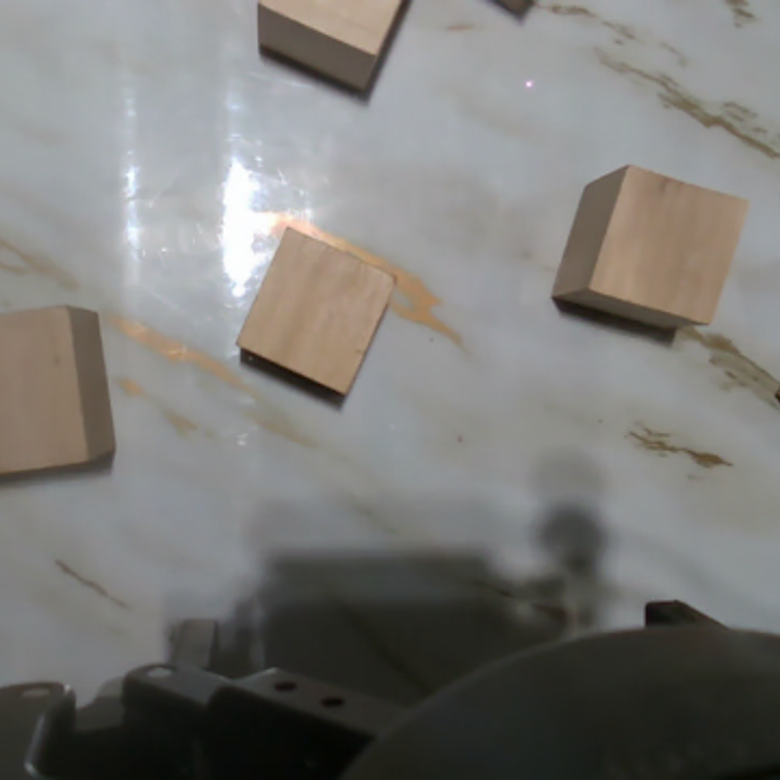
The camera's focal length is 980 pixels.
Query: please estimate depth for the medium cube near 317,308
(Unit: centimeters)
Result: 37.8 cm
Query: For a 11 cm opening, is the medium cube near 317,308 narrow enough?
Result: yes
